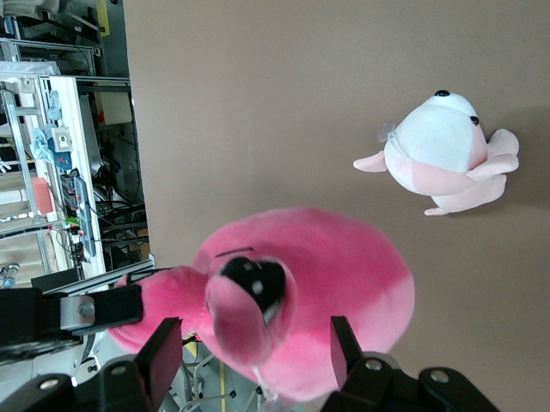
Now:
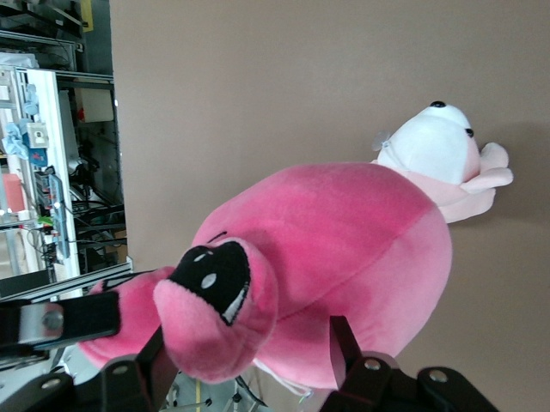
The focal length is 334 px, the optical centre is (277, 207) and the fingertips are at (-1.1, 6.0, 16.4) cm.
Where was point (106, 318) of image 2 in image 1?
[130, 307]
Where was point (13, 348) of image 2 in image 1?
[55, 332]
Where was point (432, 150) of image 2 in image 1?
[437, 140]
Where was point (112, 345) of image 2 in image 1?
[137, 331]
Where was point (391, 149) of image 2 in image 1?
[396, 140]
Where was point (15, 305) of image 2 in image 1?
[56, 297]
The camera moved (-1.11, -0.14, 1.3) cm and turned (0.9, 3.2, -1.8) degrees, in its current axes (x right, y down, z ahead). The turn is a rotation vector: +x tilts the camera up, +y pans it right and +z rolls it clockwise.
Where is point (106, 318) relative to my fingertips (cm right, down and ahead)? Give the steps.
Same point in image 1: (130, 307)
Lens distortion: small, but the parallax is too slight for a reliable depth
Depth by eye ≈ 20.1 cm
Right of the camera ≈ -10.4 cm
Down from the camera ≈ 6.8 cm
From the fingertips = (right, down, depth) − fingertips = (-10.4, 6.8, 20.1) − (-1.1, 6.0, 16.4) = (-9.3, 0.8, 3.7) cm
Between the fingers? no
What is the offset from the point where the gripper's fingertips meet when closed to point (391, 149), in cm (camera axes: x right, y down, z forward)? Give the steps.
Same point in image 1: (396, 140)
Lens distortion: small
Corrected for the turn = (396, 140) rotated by (-0.9, -3.2, 1.8) degrees = (377, 150)
Disparity in x = 377 − 391 = -14 px
Pixels from centre = 377 − 277 = 100 px
Depth = (focal length × move right − pixels from centre × move ahead) ÷ disparity = (334 × (-1.11) − 100 × 1.3) ÷ (-14) = (-370.74 − 130) ÷ (-14) = -500.74 ÷ (-14) = 35.8 cm
Right of the camera = (x − centre x) × depth ÷ focal length = (391 − 277) × 35.8 ÷ 334 = 12.2 cm
Down from the camera = (y − centre y) × depth ÷ focal length = (149 − 207) × 35.8 ÷ 334 = -6.2 cm
From the fingertips = (right, down, depth) − fingertips = (12.2, -6.2, 35.8) − (-1.1, 6.0, 16.4) = (13.3, -12.2, 19.4) cm
Between the fingers? no
